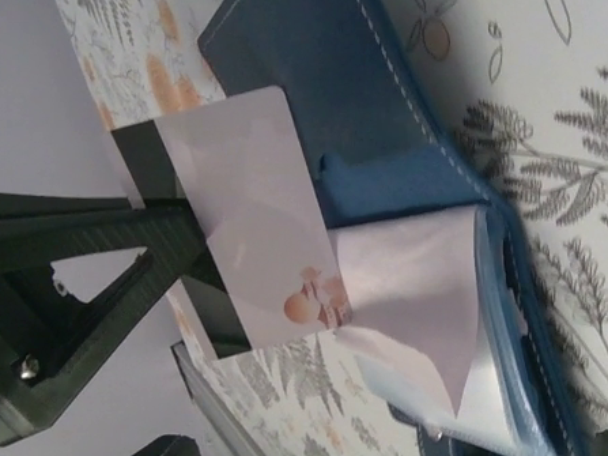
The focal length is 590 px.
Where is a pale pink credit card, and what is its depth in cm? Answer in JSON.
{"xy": [229, 140], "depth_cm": 17.1}
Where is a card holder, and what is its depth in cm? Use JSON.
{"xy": [297, 36], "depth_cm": 14.8}
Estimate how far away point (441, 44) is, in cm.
13.3
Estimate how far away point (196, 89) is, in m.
0.274
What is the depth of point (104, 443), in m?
0.683
